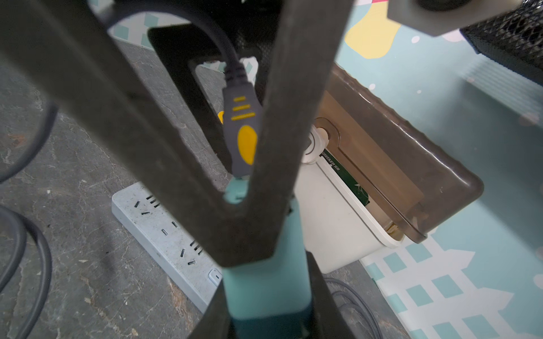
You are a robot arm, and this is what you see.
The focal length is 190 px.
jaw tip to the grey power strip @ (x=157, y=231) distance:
6 in
